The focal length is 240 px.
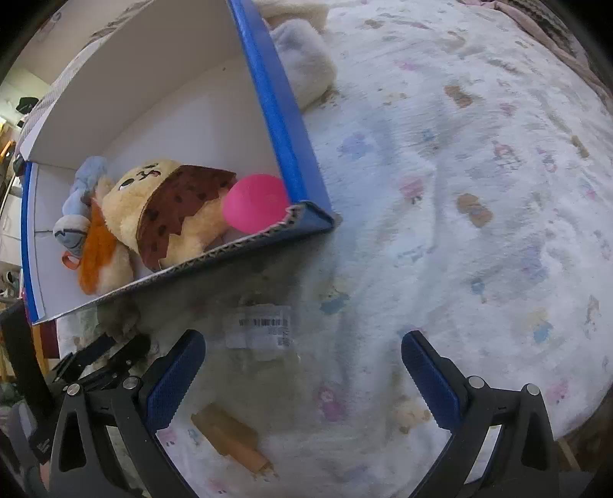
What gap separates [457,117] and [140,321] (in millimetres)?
351

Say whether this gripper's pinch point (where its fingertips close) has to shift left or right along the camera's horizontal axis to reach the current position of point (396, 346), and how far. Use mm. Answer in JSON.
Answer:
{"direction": "right", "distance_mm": 56}

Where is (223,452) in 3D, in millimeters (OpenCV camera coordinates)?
(-67, 155, 141)

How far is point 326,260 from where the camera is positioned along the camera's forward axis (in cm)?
15.8

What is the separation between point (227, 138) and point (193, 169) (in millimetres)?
49

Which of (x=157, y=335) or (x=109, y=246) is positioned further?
(x=157, y=335)

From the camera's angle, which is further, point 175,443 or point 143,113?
point 143,113

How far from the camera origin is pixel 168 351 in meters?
0.18

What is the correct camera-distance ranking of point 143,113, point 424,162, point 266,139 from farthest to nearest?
point 143,113 → point 266,139 → point 424,162

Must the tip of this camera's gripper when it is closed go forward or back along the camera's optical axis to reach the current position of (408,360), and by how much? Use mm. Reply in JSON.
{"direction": "back", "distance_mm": 30}

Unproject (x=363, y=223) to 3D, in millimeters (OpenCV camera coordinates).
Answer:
(39, -29, 155)

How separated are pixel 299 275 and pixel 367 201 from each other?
7.0cm

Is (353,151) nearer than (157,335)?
Yes

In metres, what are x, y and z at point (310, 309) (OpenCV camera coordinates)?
(0.004, 0.029, 0.155)

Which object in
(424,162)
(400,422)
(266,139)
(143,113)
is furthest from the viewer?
(143,113)

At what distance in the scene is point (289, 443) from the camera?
13.8 cm

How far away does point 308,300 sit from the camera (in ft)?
0.51

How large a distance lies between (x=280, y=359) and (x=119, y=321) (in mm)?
200

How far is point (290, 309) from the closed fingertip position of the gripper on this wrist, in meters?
0.03

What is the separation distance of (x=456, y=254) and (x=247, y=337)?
15.6cm

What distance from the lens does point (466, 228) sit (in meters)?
0.13

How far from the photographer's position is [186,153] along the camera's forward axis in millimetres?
185

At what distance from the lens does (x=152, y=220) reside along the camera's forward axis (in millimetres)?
119

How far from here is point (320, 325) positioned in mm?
151

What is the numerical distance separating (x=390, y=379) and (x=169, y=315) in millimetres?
186

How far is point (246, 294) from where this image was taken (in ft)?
0.55

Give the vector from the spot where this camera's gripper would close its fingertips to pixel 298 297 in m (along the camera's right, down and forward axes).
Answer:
(-0.005, -0.015, 0.029)
